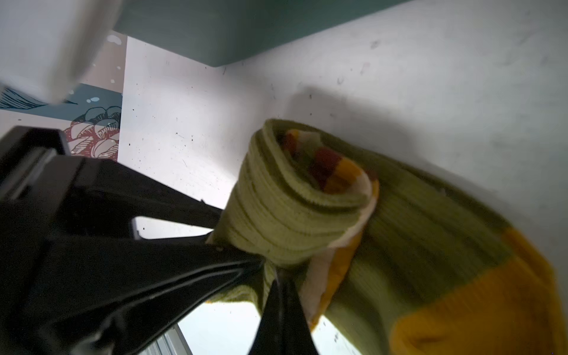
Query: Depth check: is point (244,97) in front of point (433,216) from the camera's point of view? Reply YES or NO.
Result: NO
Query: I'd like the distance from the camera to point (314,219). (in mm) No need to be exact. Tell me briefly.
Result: About 70 mm from the camera.
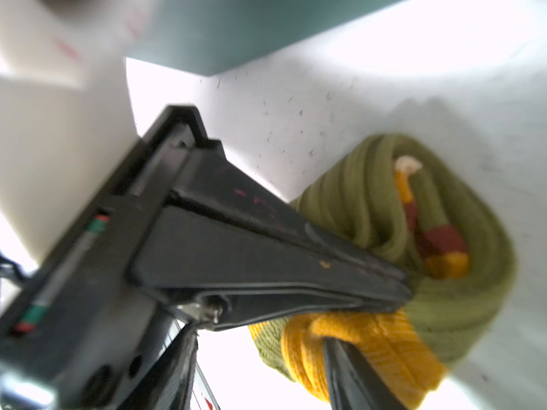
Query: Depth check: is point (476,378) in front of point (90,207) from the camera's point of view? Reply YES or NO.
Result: NO
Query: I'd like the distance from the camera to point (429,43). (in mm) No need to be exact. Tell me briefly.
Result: About 84 mm from the camera.
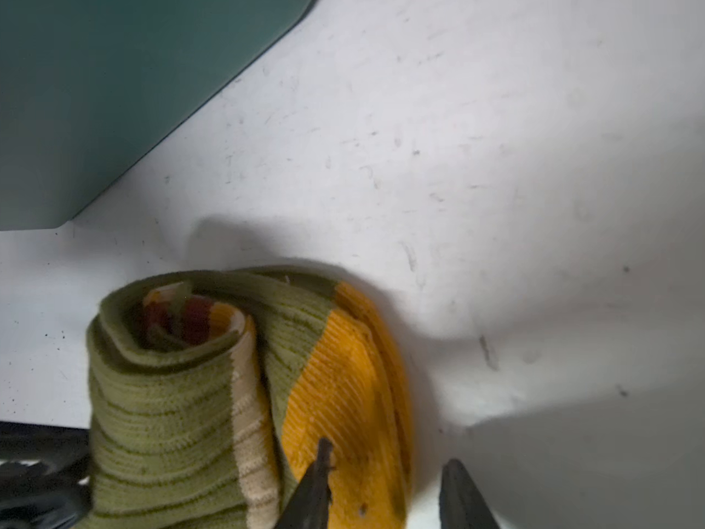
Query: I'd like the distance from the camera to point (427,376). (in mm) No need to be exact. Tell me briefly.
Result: About 100 mm from the camera.
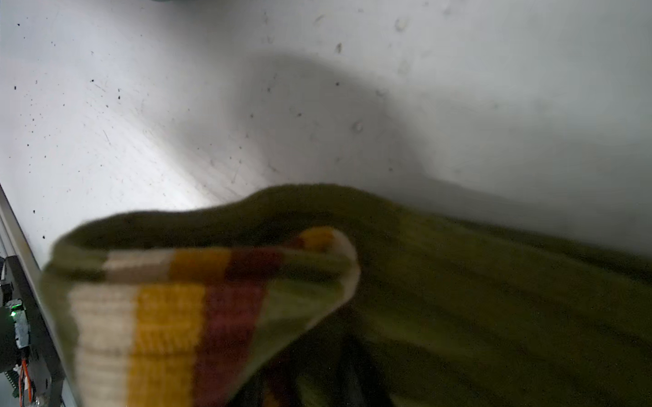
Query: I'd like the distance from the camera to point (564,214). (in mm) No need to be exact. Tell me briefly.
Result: About 68 mm from the camera.
